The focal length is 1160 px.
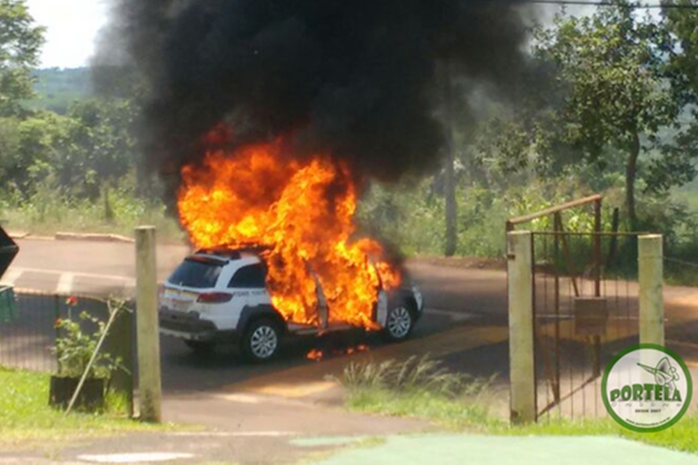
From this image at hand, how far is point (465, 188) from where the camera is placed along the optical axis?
44750mm

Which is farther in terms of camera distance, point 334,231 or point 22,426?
point 334,231

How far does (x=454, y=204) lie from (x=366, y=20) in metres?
9.98

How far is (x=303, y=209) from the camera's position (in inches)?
763

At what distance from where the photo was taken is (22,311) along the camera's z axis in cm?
2238

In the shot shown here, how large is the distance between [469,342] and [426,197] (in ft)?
73.9

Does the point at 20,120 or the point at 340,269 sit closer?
the point at 340,269

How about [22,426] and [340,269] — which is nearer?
[22,426]

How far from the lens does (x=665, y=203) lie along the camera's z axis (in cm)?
3212

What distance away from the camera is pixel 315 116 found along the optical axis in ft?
69.8

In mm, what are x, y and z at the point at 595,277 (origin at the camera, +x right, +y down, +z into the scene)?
(2609, 472, 12281)

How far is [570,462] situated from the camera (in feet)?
27.9

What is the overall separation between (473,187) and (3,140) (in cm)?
1787

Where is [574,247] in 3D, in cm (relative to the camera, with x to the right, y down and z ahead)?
(543, 35, 2802)

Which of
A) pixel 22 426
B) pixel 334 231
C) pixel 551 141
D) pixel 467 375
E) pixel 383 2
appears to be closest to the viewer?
pixel 22 426

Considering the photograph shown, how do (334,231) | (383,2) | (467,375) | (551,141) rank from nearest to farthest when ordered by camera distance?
1. (467,375)
2. (334,231)
3. (383,2)
4. (551,141)

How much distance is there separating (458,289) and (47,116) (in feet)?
98.4

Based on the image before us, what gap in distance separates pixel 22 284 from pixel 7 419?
16567 millimetres

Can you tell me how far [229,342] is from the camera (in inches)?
656

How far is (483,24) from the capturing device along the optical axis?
23.8 metres

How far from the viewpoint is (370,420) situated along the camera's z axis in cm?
1300

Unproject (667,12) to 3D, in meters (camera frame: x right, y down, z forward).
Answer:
(7.42, -5.12, 27.06)

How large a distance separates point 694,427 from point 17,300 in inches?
631
